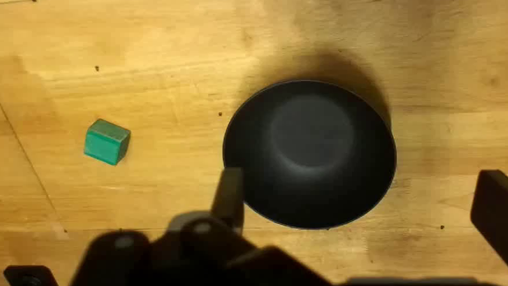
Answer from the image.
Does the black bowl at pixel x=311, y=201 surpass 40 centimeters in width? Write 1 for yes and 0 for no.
0
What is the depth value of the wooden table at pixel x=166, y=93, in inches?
approximately 19.6 inches
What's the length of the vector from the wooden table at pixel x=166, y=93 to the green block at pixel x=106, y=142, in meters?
approximately 0.093 meters
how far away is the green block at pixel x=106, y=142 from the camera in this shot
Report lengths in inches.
approximately 19.9 inches
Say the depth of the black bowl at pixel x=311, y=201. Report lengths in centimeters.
approximately 50.5 centimeters
